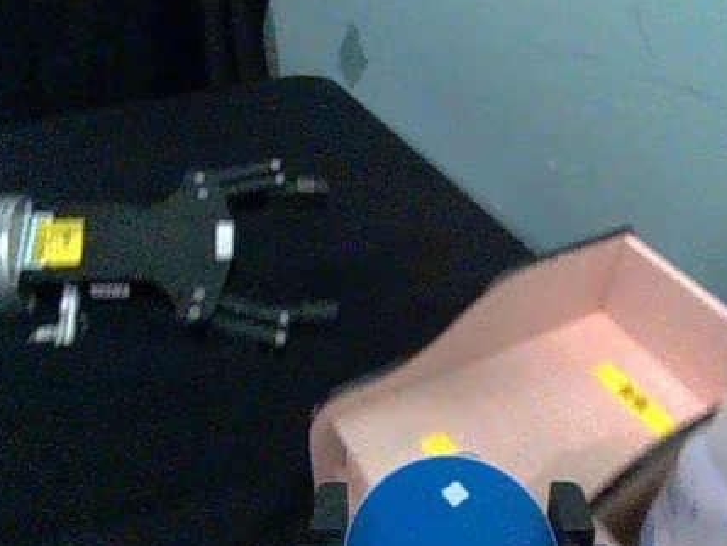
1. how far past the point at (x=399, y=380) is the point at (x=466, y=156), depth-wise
around 0.295 m
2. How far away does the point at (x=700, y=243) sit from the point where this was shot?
around 0.410 m
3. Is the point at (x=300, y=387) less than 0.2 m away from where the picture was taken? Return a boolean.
false
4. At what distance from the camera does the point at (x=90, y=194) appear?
around 0.614 m
